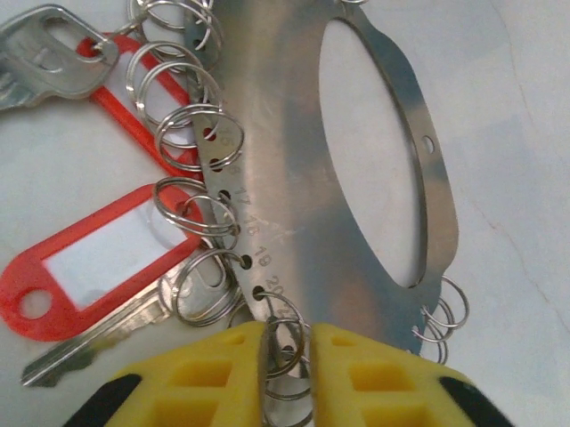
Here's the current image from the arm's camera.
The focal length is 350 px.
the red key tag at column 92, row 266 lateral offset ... 47 mm left
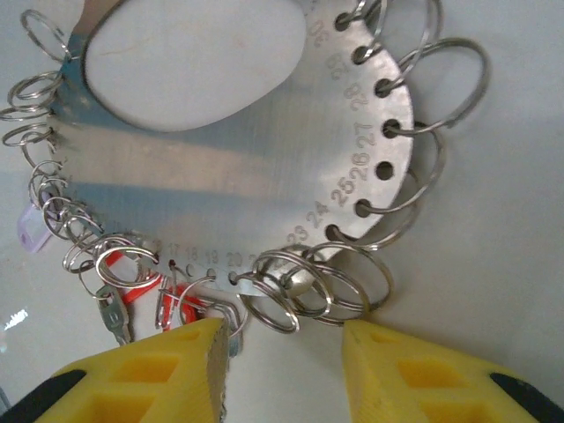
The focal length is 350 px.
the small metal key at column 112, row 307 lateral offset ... 75 mm left
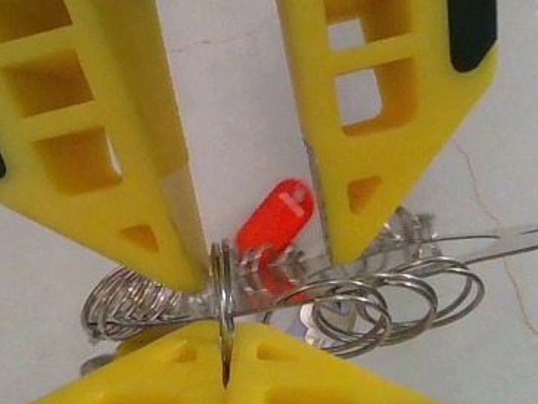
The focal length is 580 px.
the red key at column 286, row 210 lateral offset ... 27 mm right
